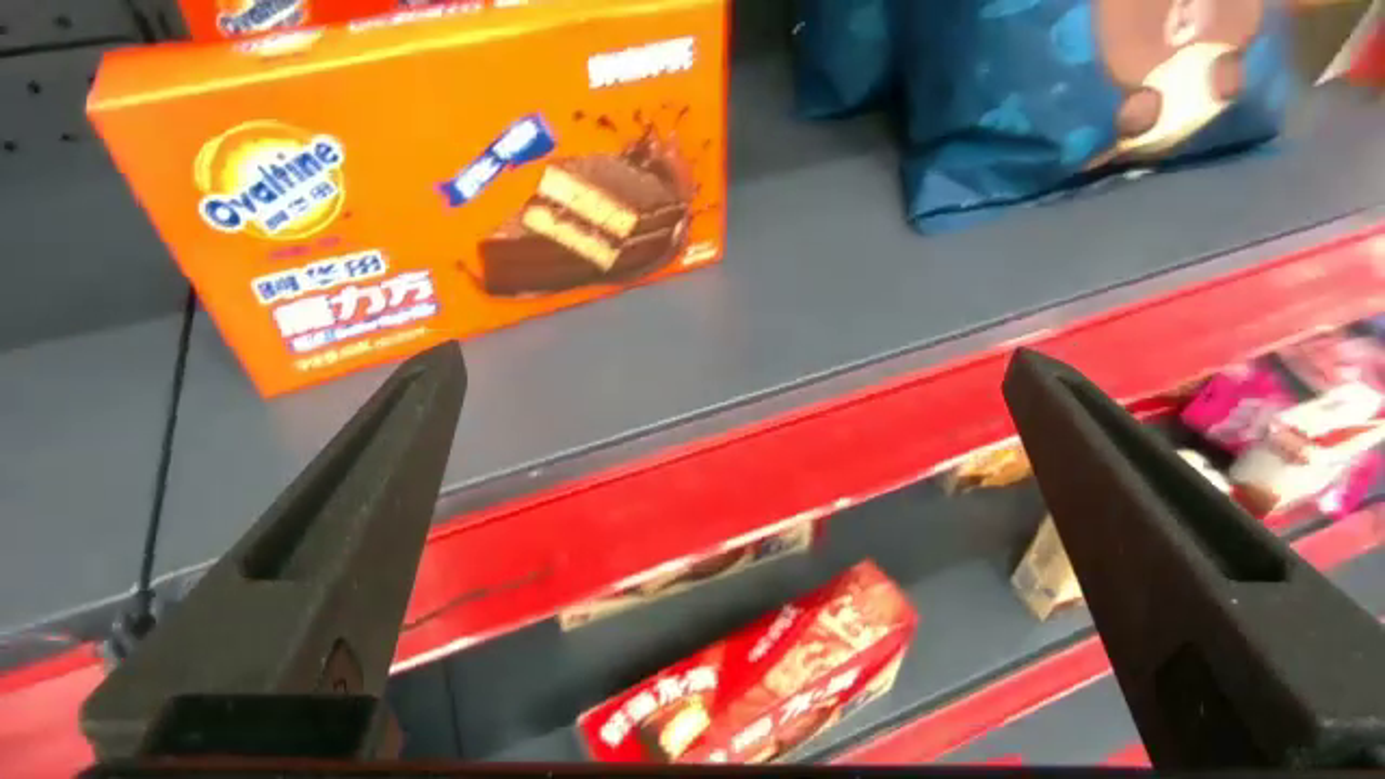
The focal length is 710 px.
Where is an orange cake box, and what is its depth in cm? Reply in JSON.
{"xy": [433, 176], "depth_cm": 21.9}
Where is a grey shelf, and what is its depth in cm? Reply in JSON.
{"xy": [823, 304], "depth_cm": 27.1}
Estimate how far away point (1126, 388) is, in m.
0.26
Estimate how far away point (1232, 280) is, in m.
0.29
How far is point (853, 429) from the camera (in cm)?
24.4
